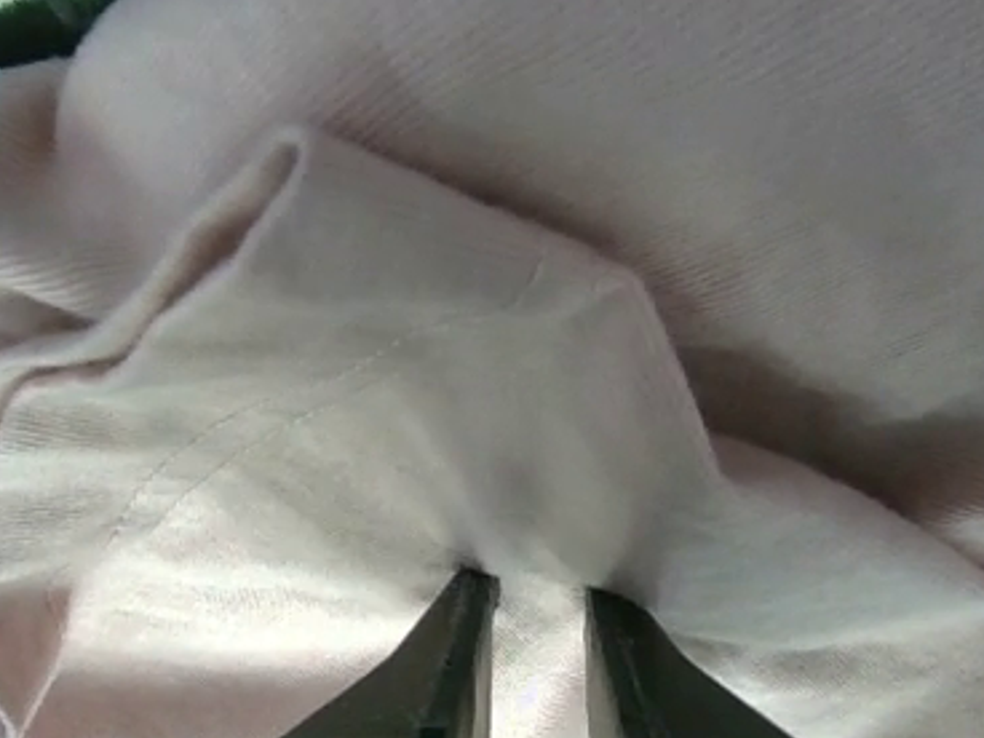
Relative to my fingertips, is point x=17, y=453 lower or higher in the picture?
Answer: higher
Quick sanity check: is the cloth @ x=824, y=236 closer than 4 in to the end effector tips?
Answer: yes
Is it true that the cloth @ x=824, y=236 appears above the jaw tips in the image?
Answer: yes
